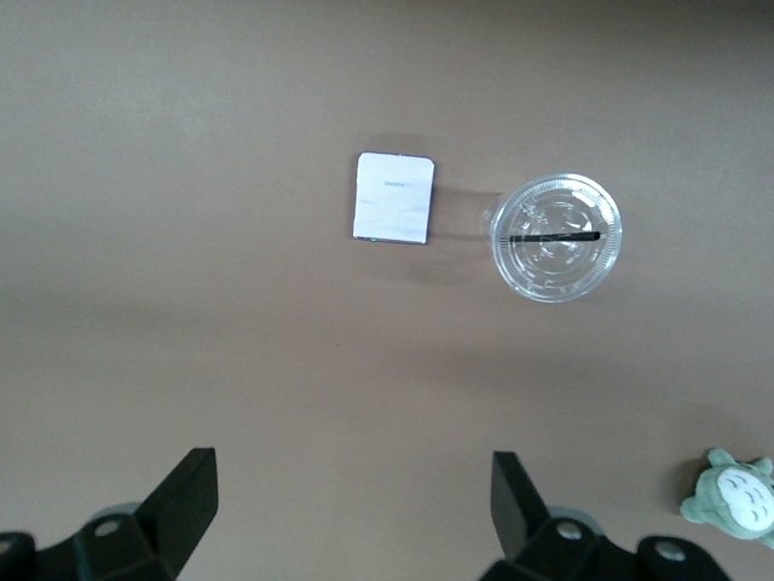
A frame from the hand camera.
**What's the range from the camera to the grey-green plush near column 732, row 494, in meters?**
About 0.505 m.

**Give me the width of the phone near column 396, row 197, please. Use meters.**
I'd put it at 0.077 m.

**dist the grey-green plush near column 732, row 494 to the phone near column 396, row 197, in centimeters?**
Close to 48.4 cm.

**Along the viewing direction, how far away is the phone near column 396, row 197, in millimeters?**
Roughly 468 mm from the viewpoint.

